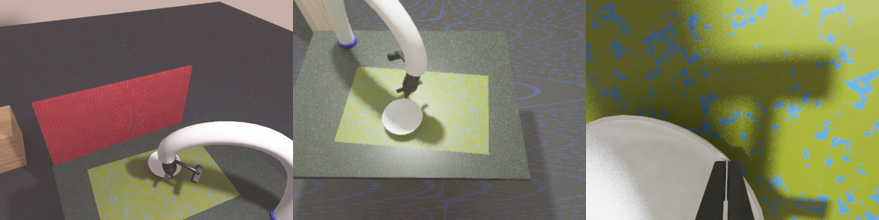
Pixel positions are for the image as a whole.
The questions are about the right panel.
Along where the gripper points, the separation between its tips and the bowl at [649, 170] is 0.046 m.
The arm's lateral step to align the jaws with the bowl at [649, 170] is 0.064 m left.
